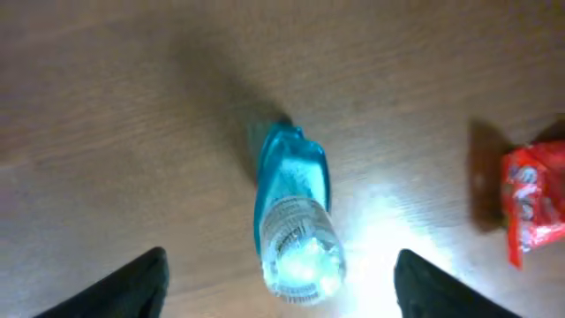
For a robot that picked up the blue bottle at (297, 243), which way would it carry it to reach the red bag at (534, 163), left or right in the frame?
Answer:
right
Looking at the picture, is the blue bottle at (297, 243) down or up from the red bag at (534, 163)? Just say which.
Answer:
down
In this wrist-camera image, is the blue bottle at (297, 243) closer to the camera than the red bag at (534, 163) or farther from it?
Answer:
closer
